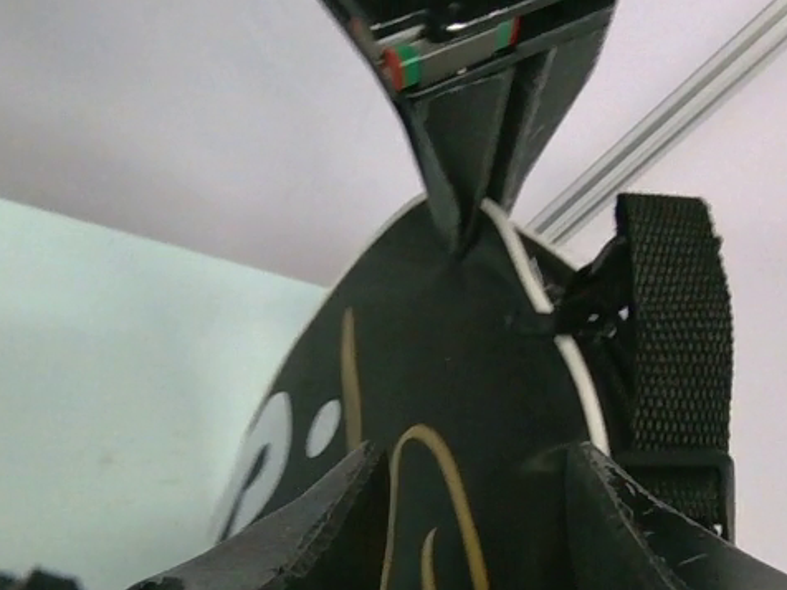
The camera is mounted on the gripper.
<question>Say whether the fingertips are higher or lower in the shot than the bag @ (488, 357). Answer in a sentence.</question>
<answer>In the shot, the fingertips appear lower than the bag @ (488, 357).</answer>
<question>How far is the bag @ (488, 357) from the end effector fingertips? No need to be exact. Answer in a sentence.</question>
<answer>Measured from the fingertips, the bag @ (488, 357) is 4 cm away.</answer>
